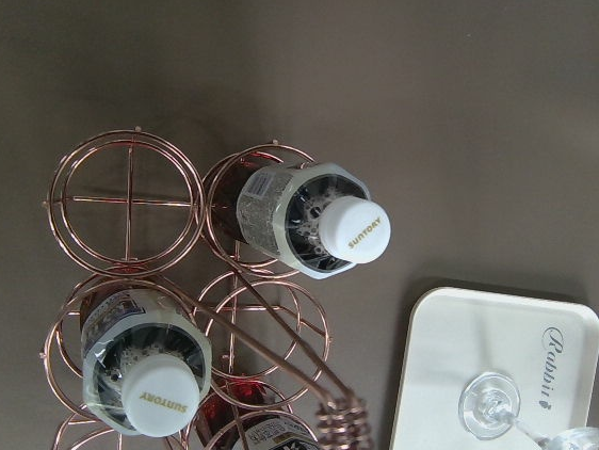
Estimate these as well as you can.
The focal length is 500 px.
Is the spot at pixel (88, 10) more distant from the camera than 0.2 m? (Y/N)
Y

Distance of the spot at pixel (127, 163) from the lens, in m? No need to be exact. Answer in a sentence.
That's 0.41 m.

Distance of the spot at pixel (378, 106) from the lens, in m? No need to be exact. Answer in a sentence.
It's roughly 0.46 m from the lens.

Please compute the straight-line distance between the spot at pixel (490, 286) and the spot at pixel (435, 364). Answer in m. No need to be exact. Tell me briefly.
Estimated: 0.10 m.

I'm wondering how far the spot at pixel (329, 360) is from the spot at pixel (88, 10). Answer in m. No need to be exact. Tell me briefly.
roughly 0.36 m

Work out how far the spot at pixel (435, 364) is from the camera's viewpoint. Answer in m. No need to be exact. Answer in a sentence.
I'd estimate 0.48 m.

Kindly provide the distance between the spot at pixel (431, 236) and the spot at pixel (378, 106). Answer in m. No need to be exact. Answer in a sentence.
I'd say 0.13 m.

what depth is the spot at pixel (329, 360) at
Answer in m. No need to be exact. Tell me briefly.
Looks like 0.46 m.

